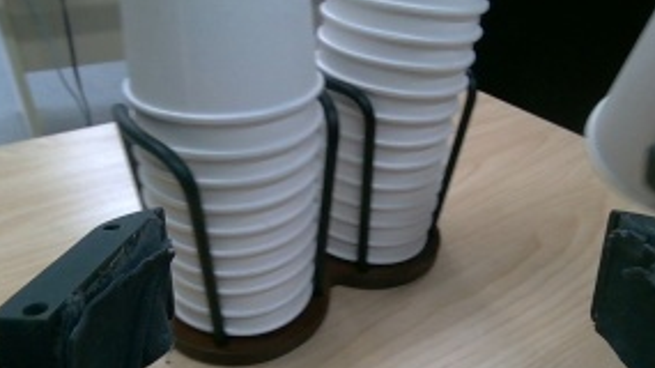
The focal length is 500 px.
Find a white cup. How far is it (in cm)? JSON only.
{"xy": [217, 3], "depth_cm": 17.4}
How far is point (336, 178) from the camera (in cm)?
29.3
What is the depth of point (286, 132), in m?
0.209
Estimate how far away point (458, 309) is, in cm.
31.4
